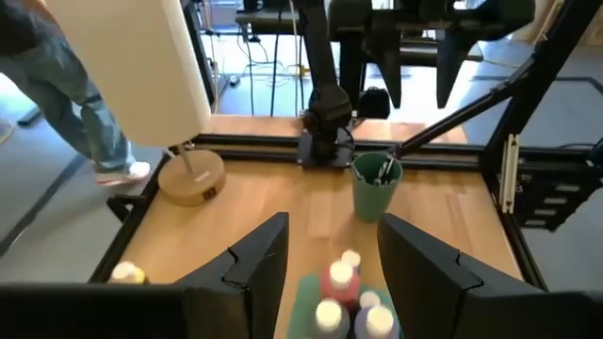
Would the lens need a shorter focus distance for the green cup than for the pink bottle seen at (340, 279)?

no

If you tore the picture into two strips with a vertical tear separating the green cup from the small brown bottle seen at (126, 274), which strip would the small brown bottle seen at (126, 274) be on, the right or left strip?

left

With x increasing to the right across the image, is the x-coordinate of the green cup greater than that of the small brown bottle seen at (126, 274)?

yes

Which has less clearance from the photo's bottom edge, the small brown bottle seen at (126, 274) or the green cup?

the small brown bottle

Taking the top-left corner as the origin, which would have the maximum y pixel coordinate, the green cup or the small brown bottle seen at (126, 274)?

the small brown bottle

